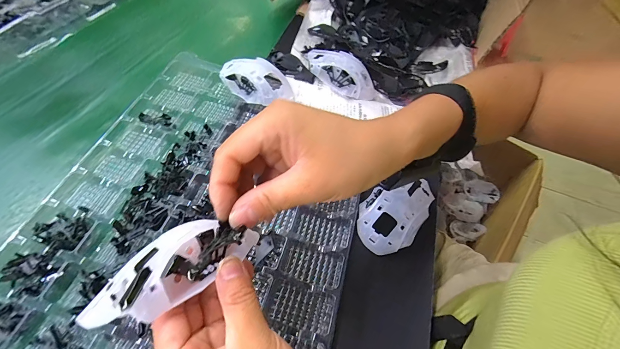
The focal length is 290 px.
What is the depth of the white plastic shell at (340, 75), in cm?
43.4
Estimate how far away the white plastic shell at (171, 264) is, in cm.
17.7
